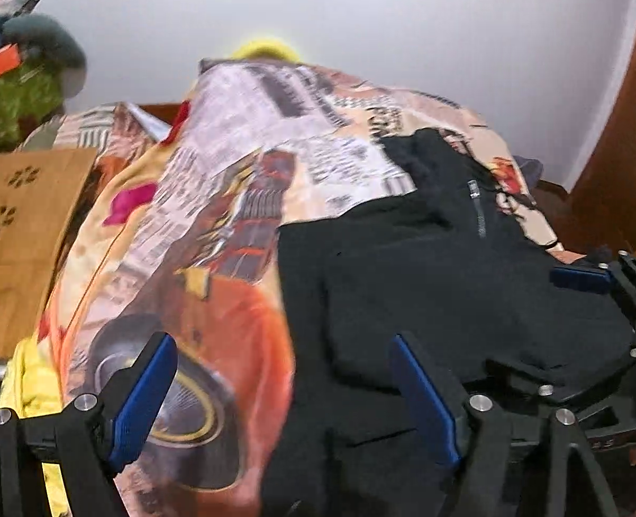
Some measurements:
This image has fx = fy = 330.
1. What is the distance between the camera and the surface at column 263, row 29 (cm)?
108.8 cm
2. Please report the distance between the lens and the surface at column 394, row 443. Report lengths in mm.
208 mm
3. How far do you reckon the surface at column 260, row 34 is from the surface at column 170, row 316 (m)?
1.296 m
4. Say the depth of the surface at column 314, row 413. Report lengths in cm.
22.2 cm
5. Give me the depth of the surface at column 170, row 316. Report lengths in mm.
260 mm
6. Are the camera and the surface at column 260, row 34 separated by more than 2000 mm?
nope
